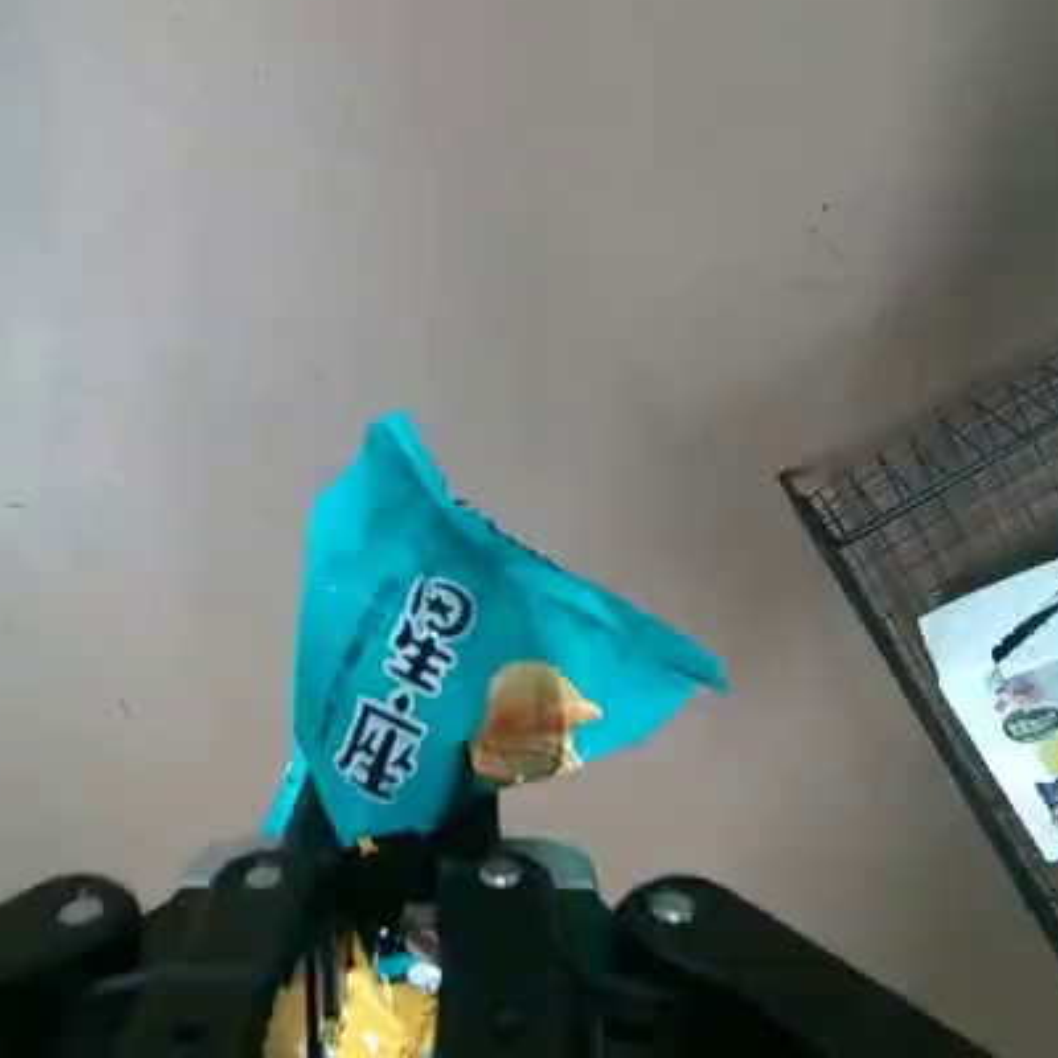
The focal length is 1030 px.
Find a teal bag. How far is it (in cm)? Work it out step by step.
Location: (453, 649)
Edge pixels: (335, 830), (546, 558)
Size in pixels = sqrt((546 - 335)**2 + (830 - 558)**2) = 344 px
True size ~ 4.1 cm
Distance from the camera = focal length * true size / size in pixels = 1030 * 4.1 / 344 = 12.3 cm
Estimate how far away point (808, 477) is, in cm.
39.3
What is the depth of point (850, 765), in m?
0.428
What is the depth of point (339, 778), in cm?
12.5
